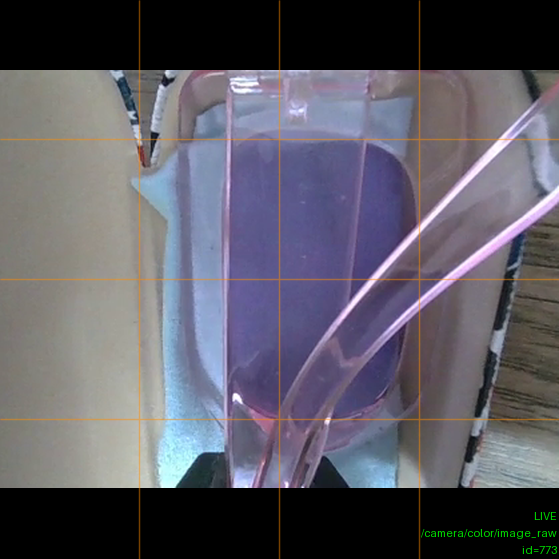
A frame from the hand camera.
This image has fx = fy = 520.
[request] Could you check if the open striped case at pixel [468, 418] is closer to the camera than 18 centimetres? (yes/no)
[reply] Yes.
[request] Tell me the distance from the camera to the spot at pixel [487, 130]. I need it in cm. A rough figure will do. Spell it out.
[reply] Nine centimetres.
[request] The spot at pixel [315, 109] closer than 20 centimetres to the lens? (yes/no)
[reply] Yes.
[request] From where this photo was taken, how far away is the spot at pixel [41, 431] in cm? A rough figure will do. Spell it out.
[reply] Thirteen centimetres.
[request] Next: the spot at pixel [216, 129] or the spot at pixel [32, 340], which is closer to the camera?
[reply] The spot at pixel [216, 129].
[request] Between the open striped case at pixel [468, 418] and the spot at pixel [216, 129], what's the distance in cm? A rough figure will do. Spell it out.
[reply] Seven centimetres.
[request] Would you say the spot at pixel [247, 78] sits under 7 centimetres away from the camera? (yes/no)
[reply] No.
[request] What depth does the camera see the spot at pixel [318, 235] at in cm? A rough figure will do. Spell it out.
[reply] Nine centimetres.
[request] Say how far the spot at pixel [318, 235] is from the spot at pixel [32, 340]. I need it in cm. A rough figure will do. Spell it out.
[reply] Eight centimetres.
